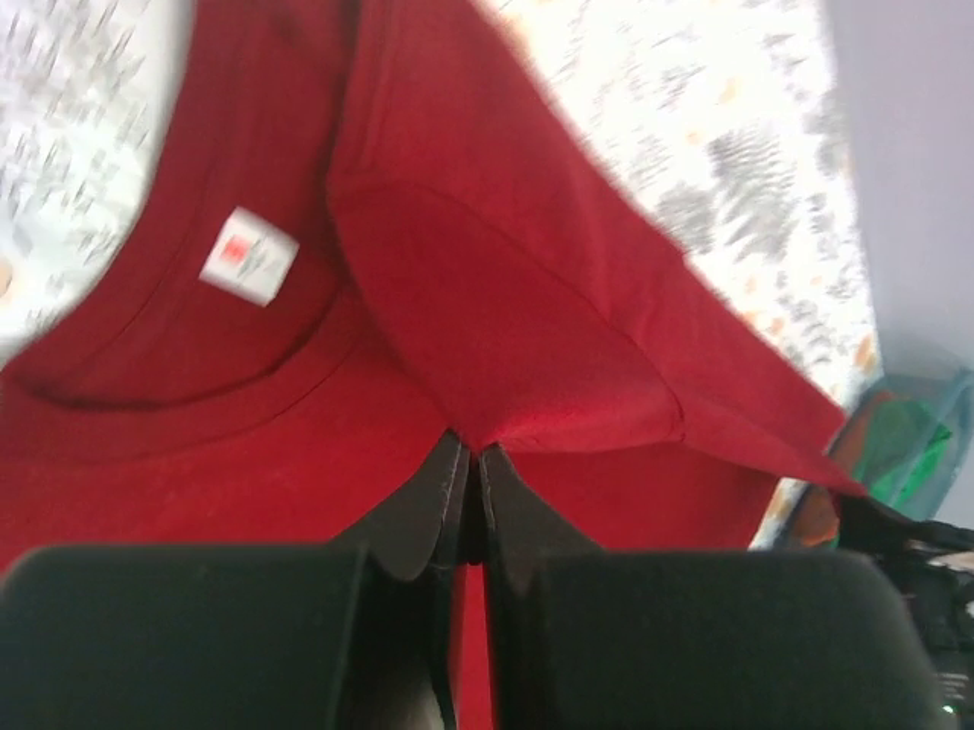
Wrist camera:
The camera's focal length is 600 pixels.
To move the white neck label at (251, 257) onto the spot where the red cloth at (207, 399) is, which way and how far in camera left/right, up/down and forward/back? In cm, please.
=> 1.9 centimetres left, 5.3 centimetres down, 0.6 centimetres forward.
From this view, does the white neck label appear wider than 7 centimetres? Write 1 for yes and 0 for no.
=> 0
